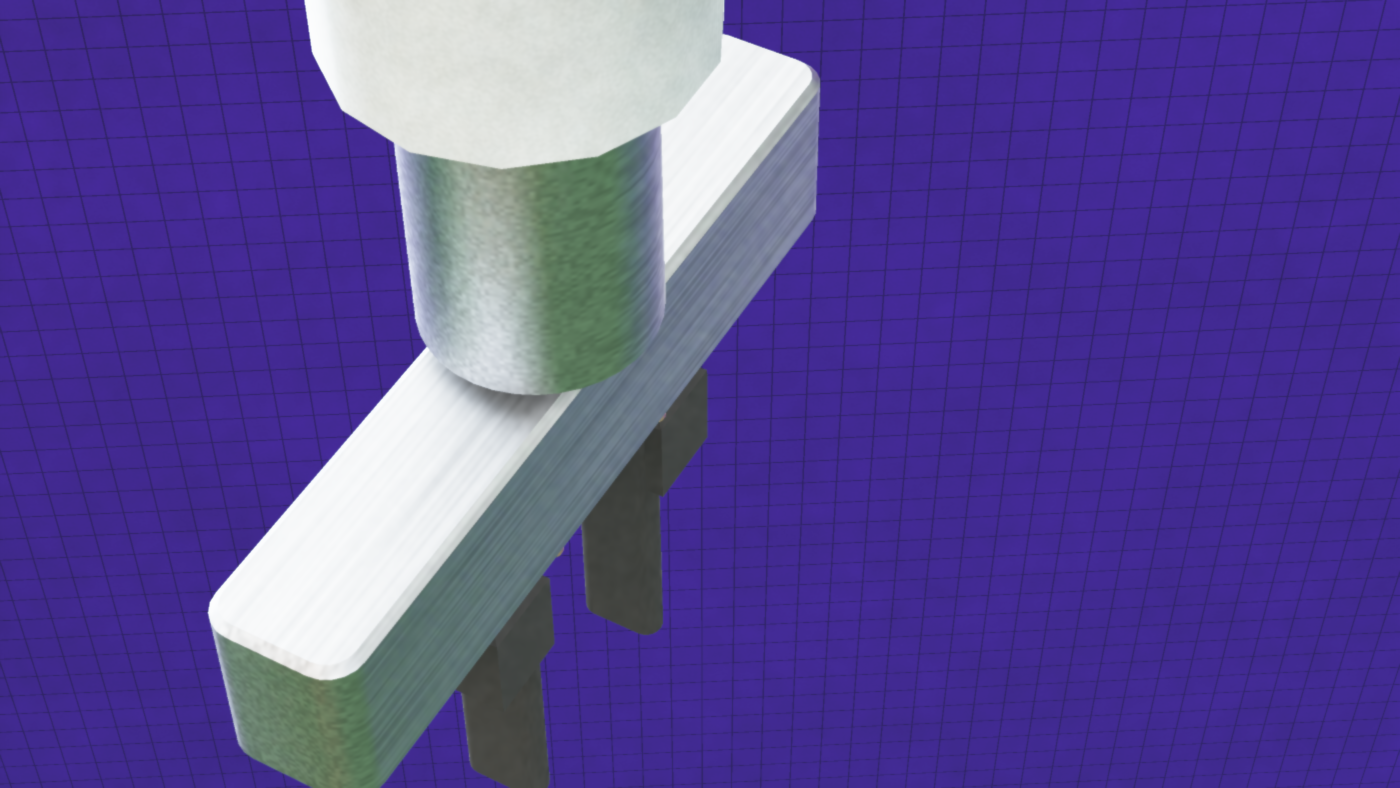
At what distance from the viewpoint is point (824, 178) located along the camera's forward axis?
2.452 feet

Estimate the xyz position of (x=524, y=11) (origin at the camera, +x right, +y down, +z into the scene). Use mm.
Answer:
(-23, -50, 351)

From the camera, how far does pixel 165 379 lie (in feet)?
2.61

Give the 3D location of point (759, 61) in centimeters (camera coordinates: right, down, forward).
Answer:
(1.0, -5.9, 47.6)

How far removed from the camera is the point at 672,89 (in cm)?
37.3

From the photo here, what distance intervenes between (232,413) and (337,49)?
45.0cm

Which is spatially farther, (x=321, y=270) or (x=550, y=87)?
(x=321, y=270)

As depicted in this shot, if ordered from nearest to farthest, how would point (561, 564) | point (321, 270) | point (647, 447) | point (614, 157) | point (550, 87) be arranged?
point (550, 87), point (614, 157), point (647, 447), point (321, 270), point (561, 564)

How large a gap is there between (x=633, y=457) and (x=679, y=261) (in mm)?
49

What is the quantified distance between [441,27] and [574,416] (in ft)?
0.30

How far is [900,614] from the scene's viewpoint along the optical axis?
0.90 metres

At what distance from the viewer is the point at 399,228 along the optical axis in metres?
0.75

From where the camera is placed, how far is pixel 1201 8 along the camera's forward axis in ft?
2.32

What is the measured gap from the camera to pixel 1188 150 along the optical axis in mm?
747

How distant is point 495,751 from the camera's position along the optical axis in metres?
0.49

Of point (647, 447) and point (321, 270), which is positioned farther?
point (321, 270)

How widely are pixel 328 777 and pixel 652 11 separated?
12.8 centimetres

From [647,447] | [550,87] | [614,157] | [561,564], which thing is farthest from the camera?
[561,564]

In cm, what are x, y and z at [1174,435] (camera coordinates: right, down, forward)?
(14.7, 1.3, 84.0)

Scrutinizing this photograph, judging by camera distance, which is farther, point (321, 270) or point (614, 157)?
point (321, 270)

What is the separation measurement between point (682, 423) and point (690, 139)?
0.171ft

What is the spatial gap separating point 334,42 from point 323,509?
7.6 centimetres

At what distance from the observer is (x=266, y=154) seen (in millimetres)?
729
